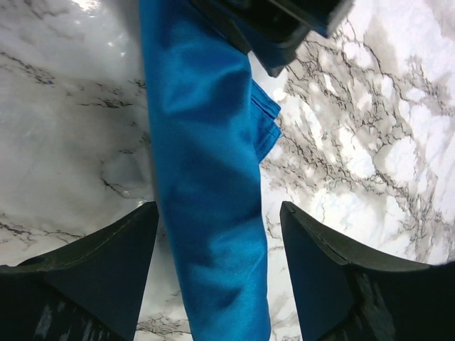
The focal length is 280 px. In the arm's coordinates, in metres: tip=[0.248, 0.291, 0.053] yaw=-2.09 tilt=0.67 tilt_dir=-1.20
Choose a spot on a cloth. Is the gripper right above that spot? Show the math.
Cloth: pixel (214, 129)
Spot straight below the gripper: (218, 208)
Gap right in the image: about 0.002 m
Gap up in the image: about 0.041 m
Image right, in the arm's axes = (cos(yaw), sin(yaw)) = (cos(-2.09), sin(-2.09)) = (-0.496, -0.868)
Image up, in the arm's axes = (-sin(yaw), cos(yaw)) = (0.868, -0.496)
Move = gap right * image right + gap up * image up = 0.002 * (-0.496, -0.868) + 0.041 * (0.868, -0.496) = (0.035, -0.022) m
Goal = tip + move = (0.248, 0.291) + (0.035, -0.022) = (0.283, 0.269) m
Length of the move = sqrt(0.035^2 + (-0.022)^2) = 0.041 m
Lined up (within 0.02 m)? 0.041 >= 0.02, so no
